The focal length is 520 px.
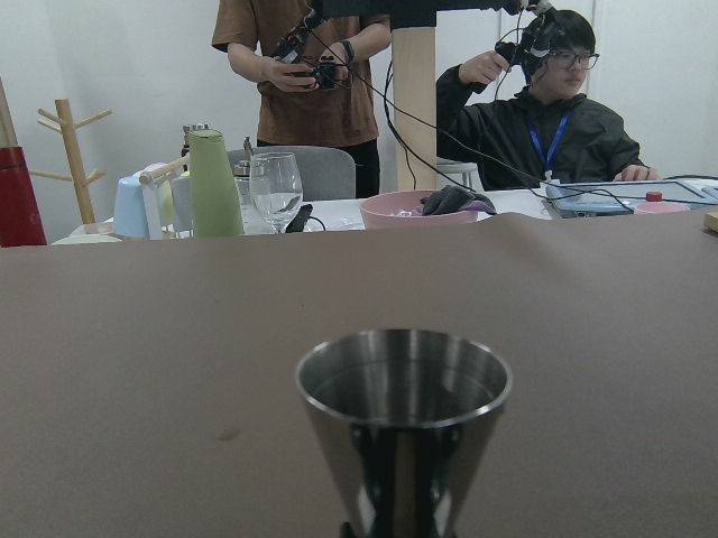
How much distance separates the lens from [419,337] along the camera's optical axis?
14.7 cm

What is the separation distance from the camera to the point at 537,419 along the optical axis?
29.3 cm

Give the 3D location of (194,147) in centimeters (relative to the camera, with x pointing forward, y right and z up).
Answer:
(71.2, -22.5, 17.0)

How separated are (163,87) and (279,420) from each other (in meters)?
2.484

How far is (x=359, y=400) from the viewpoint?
0.144 m

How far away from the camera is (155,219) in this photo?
2.644ft

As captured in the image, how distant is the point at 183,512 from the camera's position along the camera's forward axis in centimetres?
24.2

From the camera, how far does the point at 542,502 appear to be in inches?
9.30

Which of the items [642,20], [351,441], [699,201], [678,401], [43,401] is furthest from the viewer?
[642,20]

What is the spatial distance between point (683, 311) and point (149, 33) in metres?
2.535

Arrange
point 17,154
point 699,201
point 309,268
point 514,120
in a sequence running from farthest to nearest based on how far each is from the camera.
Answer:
point 514,120, point 699,201, point 17,154, point 309,268

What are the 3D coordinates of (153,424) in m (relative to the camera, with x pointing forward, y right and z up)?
(0.308, -0.122, -0.090)

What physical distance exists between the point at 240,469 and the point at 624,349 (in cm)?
26.5

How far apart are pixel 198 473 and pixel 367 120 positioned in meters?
1.506

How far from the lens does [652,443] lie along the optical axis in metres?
0.269

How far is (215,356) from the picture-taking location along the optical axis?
38.1 cm

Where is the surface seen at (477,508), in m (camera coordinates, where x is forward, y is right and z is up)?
(0.236, 0.053, -0.107)

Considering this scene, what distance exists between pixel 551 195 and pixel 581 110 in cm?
49.2

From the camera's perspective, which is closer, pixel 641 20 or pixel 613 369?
pixel 613 369

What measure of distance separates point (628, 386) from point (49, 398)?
36.9 cm

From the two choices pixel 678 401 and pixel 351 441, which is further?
pixel 678 401

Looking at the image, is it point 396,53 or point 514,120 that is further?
point 514,120

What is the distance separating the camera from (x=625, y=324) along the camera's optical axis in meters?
0.395
